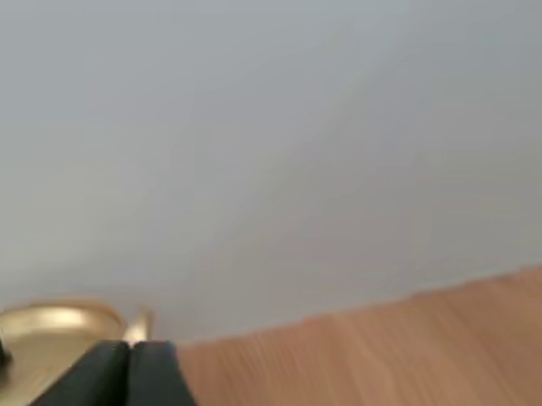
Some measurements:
- Estimate depth: the surface at (x=381, y=75). Measure in inches. Roughly is fine. Reply in plain English.
- Its depth is about 18 inches.
- Farther one, the surface at (x=0, y=391) or the surface at (x=146, y=245)? Reply in plain English.
- The surface at (x=146, y=245) is further away.
- From this vantage point, how far off is the surface at (x=337, y=240) (inches)? Roughly is fine. Reply in plain English.
- Roughly 20 inches.
